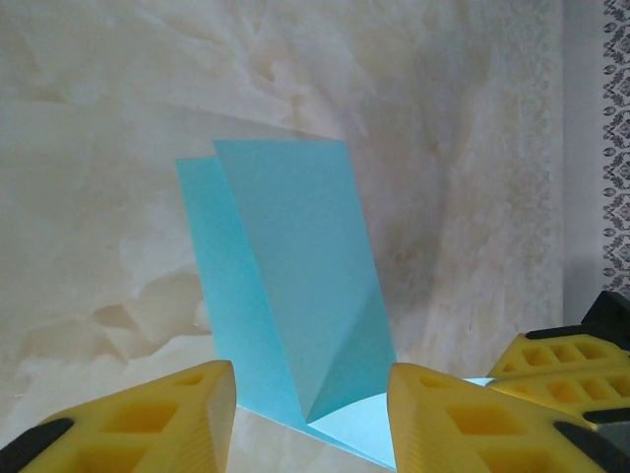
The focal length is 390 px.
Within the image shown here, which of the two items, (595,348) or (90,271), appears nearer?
(90,271)

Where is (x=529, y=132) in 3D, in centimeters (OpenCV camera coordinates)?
(24.8, -12.0, 43.2)

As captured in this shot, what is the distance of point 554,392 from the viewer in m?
0.16

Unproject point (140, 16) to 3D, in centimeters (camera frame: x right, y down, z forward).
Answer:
(-5.7, -7.6, 13.1)

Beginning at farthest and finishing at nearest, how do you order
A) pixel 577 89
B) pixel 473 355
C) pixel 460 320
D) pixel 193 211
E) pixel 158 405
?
pixel 577 89 → pixel 473 355 → pixel 460 320 → pixel 193 211 → pixel 158 405

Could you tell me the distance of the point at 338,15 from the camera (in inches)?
7.95

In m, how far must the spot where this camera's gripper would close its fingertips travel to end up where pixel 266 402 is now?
0.06

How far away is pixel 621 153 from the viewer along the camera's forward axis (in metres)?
0.55

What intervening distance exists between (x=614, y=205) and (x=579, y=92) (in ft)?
0.59

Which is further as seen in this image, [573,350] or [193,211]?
[573,350]

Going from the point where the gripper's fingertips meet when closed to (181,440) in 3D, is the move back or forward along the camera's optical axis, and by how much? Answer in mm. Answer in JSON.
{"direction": "back", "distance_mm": 34}

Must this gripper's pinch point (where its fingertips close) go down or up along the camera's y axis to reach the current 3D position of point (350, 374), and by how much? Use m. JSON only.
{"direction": "down", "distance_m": 0.020}

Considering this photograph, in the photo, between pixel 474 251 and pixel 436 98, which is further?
pixel 474 251

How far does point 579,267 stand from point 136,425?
0.69 m

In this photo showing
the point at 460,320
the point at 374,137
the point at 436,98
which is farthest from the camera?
the point at 460,320

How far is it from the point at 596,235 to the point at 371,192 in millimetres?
529

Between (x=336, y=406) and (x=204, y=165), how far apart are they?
0.334ft

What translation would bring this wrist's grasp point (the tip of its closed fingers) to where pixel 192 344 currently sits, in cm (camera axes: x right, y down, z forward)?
(-4.5, 0.5, 5.2)

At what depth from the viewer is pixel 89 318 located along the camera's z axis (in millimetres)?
121

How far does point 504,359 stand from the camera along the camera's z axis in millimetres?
176

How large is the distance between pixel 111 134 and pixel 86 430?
9.5cm

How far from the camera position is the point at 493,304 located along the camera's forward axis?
1.187 feet

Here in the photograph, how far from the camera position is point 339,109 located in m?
0.20

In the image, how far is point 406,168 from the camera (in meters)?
0.25

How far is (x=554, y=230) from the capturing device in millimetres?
517

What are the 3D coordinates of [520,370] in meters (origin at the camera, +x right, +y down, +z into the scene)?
(0.093, 0.057, 0.169)

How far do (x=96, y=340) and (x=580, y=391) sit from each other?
184mm
